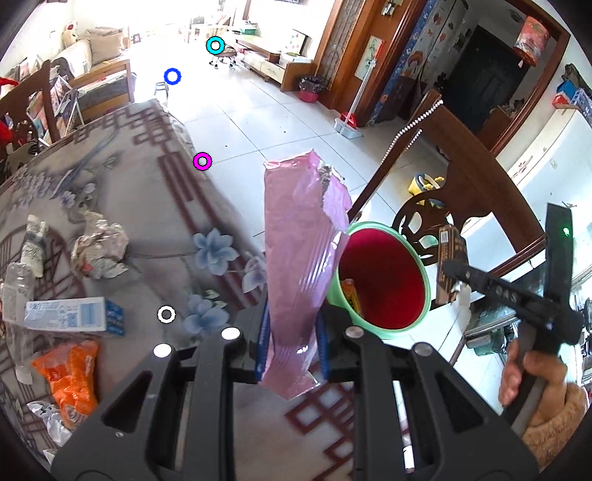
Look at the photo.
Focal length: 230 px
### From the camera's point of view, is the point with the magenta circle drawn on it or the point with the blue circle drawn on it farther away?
That would be the point with the blue circle drawn on it.

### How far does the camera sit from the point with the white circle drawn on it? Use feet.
Roughly 0.7 feet from the viewpoint.

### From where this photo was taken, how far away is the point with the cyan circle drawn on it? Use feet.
About 9.7 feet.

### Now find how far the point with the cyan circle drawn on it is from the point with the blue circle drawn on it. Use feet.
Around 5.9 feet.

